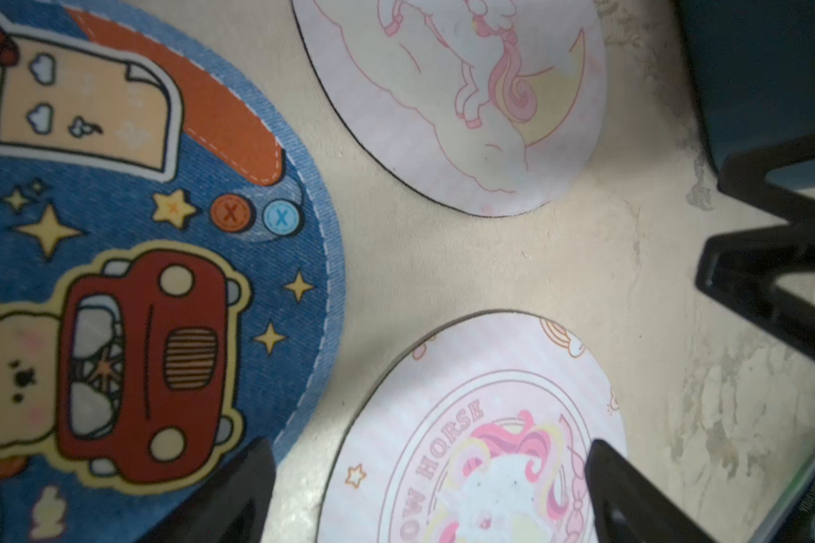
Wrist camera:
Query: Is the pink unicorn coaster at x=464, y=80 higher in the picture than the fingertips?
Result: Yep.
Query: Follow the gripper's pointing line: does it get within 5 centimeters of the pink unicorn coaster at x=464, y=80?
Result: nope
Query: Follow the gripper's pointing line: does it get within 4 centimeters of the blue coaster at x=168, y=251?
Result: nope
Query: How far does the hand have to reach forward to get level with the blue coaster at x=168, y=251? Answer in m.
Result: Roughly 0.039 meters.
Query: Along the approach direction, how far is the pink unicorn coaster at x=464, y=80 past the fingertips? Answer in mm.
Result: 121 millimeters forward.
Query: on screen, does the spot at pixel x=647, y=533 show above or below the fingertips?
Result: Below.
